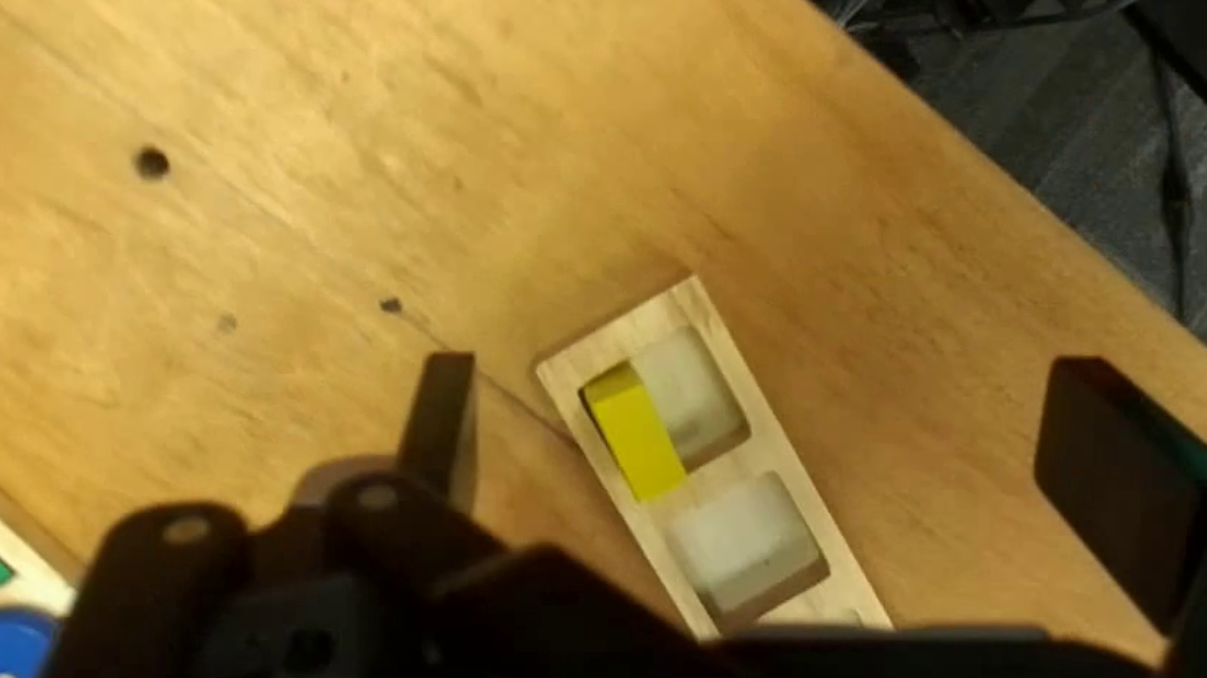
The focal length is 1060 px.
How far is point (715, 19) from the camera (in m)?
0.30
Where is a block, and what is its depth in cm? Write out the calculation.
Location: (635, 435)
Opposite edges: (603, 374), (666, 493)
Span in pixels = √((666 − 603)² + (493 − 374)²) = 135 px
Physical span ≈ 3.9 cm
Depth = focal length × physical span ÷ span in pixels = 1060 × 3.9 ÷ 135 = 30.6 cm
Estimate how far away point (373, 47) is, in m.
0.30
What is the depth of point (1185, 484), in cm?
12.6
